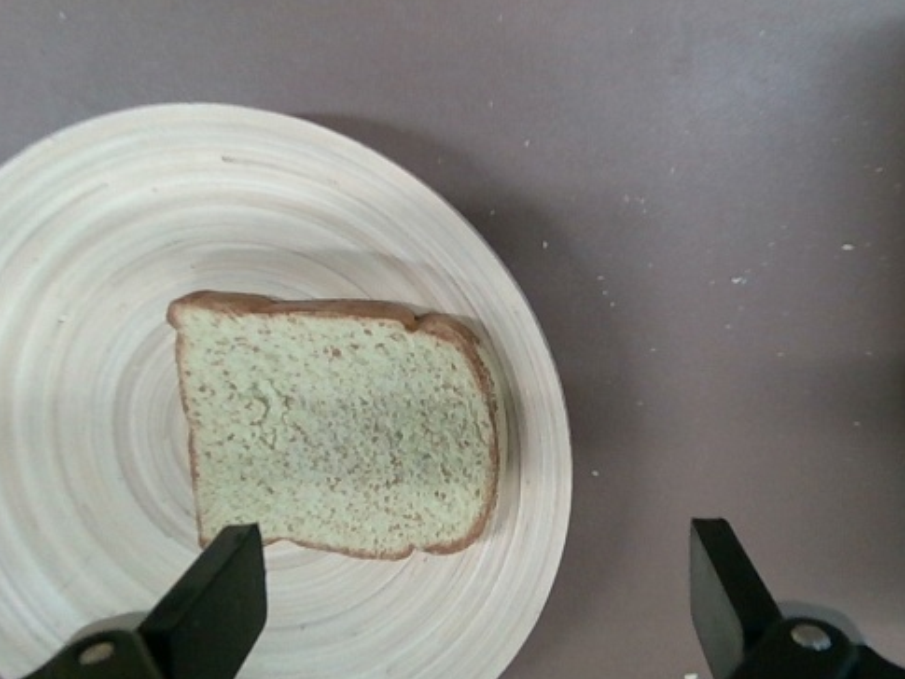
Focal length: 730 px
**Question:** bread visible?
**Answer:** yes

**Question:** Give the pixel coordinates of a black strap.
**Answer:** I don't see a black strap.

